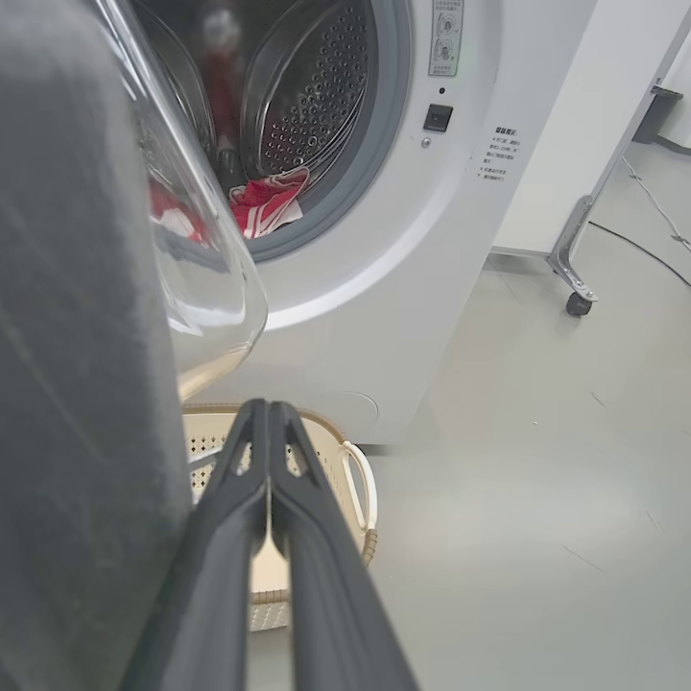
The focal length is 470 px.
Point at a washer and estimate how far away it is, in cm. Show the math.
Position in the image: (367, 267)
Edge pixels: (325, 171), (492, 242)
Apparent size = sqrt((492 - 325)^2 + (242 - 171)^2) = 181 px
Real size: about 18.1 cm
Depth = focal length * real size / apparent size = 470 * 18.1 / 181 = 47.0 cm
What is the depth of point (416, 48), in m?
0.368
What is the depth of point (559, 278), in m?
1.242
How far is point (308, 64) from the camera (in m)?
0.637
